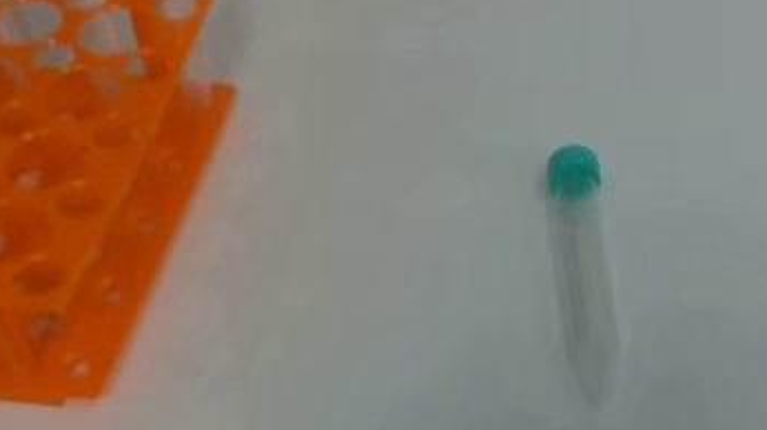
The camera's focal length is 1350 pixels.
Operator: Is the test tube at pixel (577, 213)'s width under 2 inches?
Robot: Yes.
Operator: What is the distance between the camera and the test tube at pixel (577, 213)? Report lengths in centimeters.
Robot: Looks like 48.9 centimeters.
